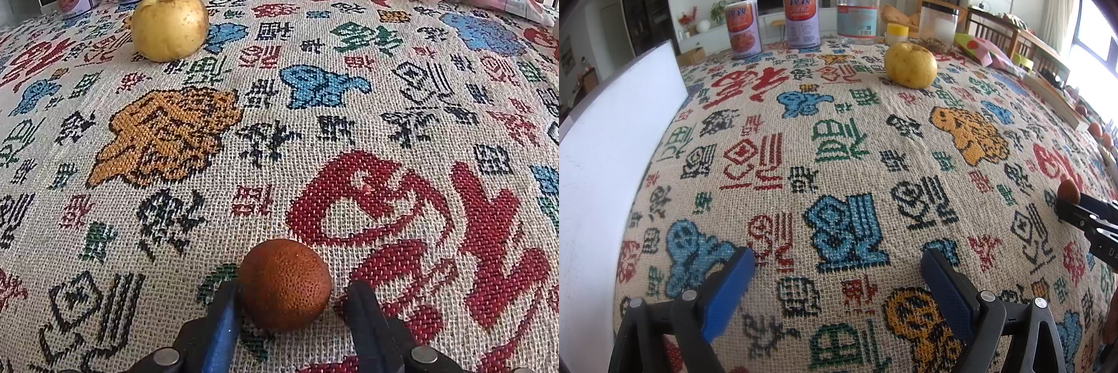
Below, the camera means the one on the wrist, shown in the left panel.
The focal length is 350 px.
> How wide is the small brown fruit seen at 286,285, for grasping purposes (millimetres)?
Roughly 31 millimetres.
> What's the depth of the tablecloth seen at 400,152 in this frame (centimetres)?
17.1 centimetres from the camera.
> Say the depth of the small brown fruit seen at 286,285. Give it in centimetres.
Roughly 10.5 centimetres from the viewpoint.
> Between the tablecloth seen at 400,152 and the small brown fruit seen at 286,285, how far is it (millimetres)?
101 millimetres
